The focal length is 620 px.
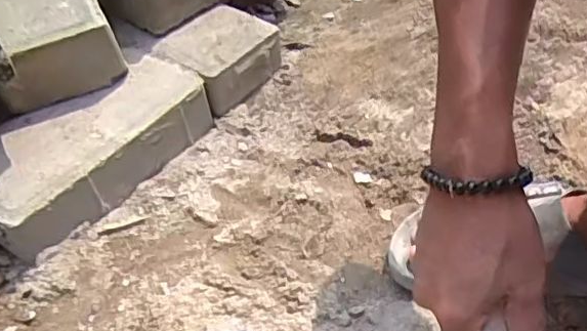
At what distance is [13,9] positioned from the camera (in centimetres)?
57.6

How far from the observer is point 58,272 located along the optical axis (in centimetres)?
53.7

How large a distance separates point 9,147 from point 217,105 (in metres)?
0.183

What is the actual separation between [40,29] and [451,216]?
39.4cm

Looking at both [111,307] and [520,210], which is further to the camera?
[111,307]

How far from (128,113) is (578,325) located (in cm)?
42.0

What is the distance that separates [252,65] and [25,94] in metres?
0.201

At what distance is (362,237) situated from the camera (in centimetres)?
55.7

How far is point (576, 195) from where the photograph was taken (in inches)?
19.17

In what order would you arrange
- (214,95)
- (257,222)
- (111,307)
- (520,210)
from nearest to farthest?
(520,210) → (111,307) → (257,222) → (214,95)

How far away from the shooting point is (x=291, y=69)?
0.693 meters

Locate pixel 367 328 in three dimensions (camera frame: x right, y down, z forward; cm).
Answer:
(5.9, 12.9, 48.7)

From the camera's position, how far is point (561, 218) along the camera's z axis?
0.468 meters

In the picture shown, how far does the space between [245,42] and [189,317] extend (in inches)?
11.11

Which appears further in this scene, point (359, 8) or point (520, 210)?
point (359, 8)

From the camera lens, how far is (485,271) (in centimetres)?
32.8

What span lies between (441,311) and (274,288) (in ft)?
0.651

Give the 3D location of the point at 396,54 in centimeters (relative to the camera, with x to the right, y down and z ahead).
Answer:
(12.1, -12.8, 71.7)

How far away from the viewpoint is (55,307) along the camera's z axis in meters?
0.520

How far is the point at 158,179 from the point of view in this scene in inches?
23.61

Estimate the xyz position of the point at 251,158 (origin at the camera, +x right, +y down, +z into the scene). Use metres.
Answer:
(-0.038, -0.006, 0.612)

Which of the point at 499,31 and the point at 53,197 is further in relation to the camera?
the point at 53,197

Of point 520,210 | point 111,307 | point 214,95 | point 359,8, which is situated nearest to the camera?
point 520,210
